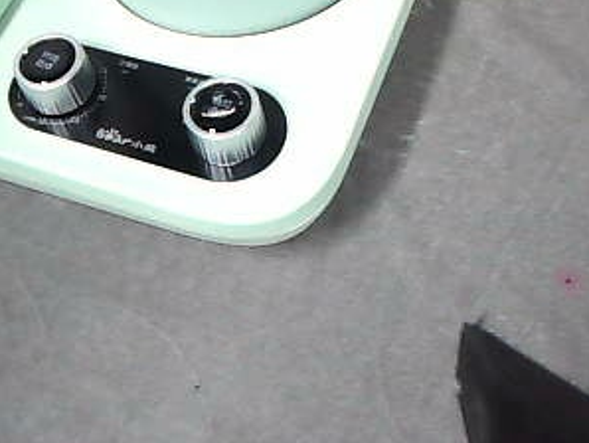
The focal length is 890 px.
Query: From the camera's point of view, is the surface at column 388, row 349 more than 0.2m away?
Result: yes
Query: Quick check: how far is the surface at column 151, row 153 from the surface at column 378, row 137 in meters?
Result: 0.120m
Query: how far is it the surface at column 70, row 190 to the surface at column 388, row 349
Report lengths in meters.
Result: 0.154m
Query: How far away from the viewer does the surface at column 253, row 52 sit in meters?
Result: 0.403m
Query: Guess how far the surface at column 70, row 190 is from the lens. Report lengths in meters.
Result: 0.390m
